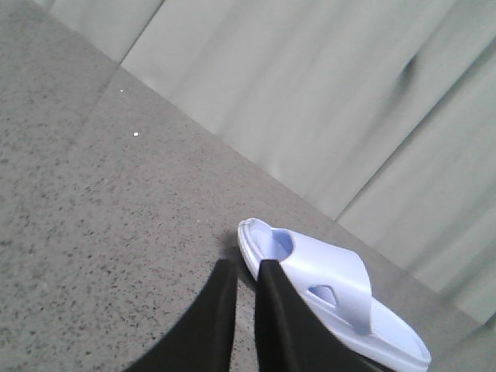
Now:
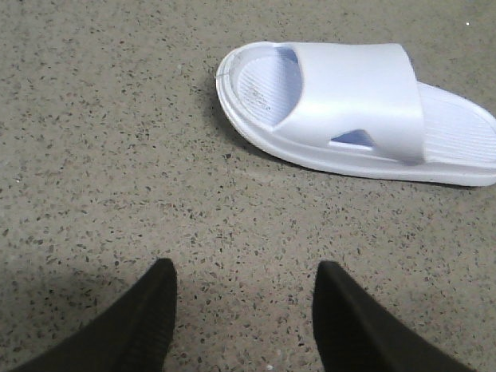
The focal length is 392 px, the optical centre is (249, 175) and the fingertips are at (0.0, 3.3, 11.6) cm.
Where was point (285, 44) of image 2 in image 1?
[279, 229]
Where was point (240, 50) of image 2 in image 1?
[254, 219]
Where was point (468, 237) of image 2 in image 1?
out of view
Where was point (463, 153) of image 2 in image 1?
[395, 342]
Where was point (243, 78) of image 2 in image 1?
[253, 235]
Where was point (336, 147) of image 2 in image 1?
[311, 296]
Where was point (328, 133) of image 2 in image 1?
[306, 282]
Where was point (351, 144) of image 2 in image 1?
[321, 299]
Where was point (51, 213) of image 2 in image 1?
[119, 259]
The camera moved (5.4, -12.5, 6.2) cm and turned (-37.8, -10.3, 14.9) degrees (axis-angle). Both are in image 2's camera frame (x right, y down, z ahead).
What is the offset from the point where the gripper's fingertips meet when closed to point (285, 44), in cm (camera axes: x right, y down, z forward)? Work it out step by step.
Same point in image 1: (279, 229)
Lens distortion: small
Without the rotation = (279, 229) rotated by (37.8, 10.3, -14.9) degrees = (341, -75)
Shift in y = -75 - 44 = -119 px
Pixels from centre = -75 - 175 = -250 px
Depth = (focal length * move down - pixels from centre * move ahead) / shift = (392 * (-12.5) - (-250) * 6.2) / (-119) = (-4900 - (-1550)) / (-119) = -3350 / (-119) = 28.2 cm
Right of the camera = (x - centre x) * depth / focal length = (285 - 249) * 28.2 / 392 = 2.6 cm
Down from the camera = (y - centre y) * depth / focal length = (44 - 175) * 28.2 / 392 = -9.4 cm
Offset = (right, down, depth) - fingertips = (2.6, -9.4, 28.2) - (0.0, 3.3, 11.6) = (2.6, -12.7, 16.6) cm
Between the fingers? no
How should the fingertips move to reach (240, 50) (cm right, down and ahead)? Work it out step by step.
Same point in image 1: (254, 219)
Lens distortion: small
Without the rotation = (254, 219) rotated by (37.8, 10.3, -14.9) degrees = (309, -78)
Shift in y = -78 - 50 = -128 px
Pixels from centre = -78 - 175 = -253 px
Depth = (focal length * move down - pixels from centre * move ahead) / shift = (392 * (-12.5) - (-253) * 6.2) / (-128) = (-4900 - (-1568.6)) / (-128) = -3331.4 / (-128) = 26.0 cm
Right of the camera = (x - centre x) * depth / focal length = (240 - 249) * 26.0 / 392 = -0.6 cm
Down from the camera = (y - centre y) * depth / focal length = (50 - 175) * 26.0 / 392 = -8.3 cm
Offset = (right, down, depth) - fingertips = (-0.6, -8.3, 26.0) - (0.0, 3.3, 11.6) = (-0.6, -11.6, 14.4) cm
Between the fingers? no
